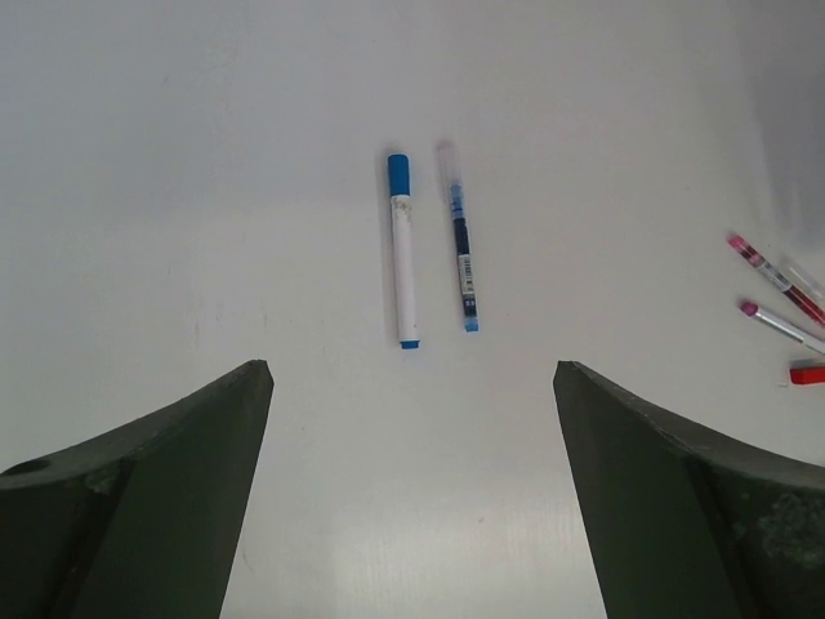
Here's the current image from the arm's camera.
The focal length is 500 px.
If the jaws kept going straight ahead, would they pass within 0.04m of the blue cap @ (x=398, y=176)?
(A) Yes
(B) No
B
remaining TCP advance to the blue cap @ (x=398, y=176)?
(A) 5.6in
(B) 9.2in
B
